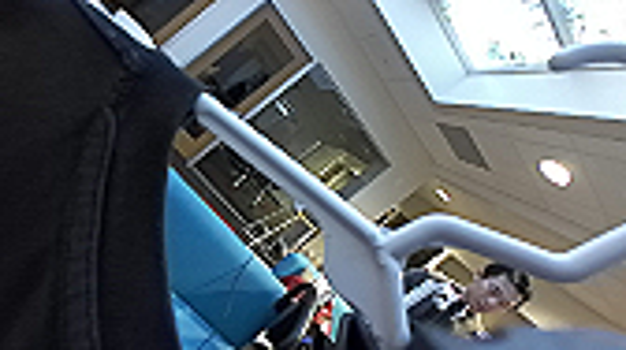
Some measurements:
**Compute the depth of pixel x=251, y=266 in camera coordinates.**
Looks like 1.323 metres.

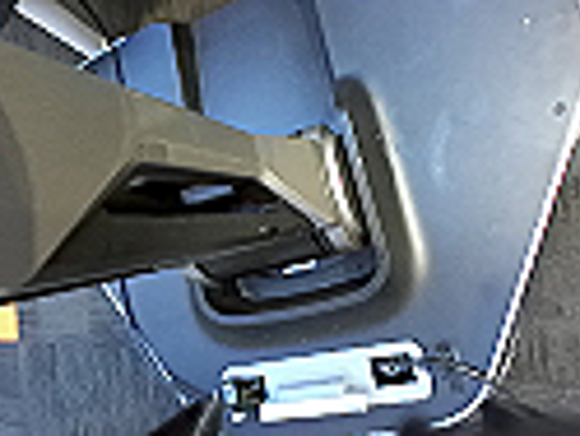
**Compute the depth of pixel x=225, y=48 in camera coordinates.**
Looks like 0.555 metres.

